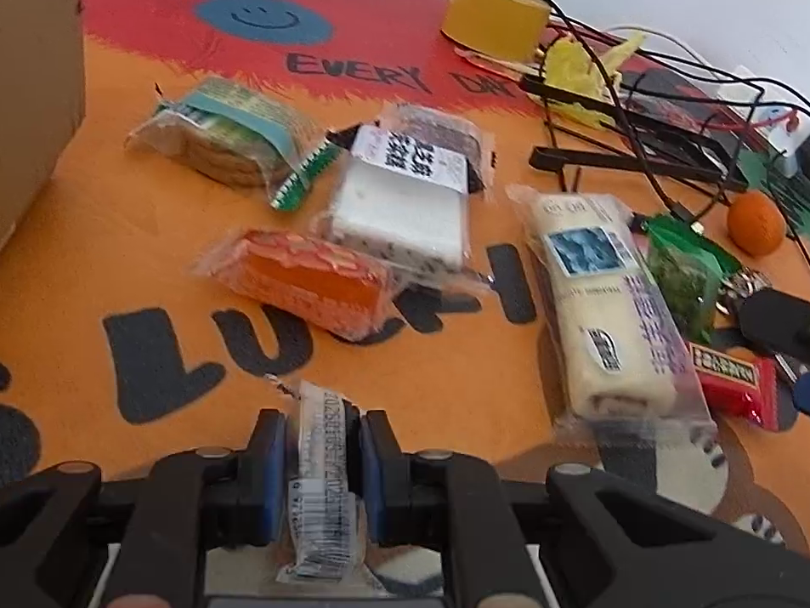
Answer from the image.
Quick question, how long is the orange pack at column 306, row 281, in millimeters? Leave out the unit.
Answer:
53
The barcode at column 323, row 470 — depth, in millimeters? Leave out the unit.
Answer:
130
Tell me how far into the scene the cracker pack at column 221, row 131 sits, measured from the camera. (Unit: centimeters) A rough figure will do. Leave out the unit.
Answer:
24
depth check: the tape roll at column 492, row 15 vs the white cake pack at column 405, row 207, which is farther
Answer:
tape roll
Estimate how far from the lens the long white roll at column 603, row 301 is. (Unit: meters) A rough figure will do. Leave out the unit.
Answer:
0.21
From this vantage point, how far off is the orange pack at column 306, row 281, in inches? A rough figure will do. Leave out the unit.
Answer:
8
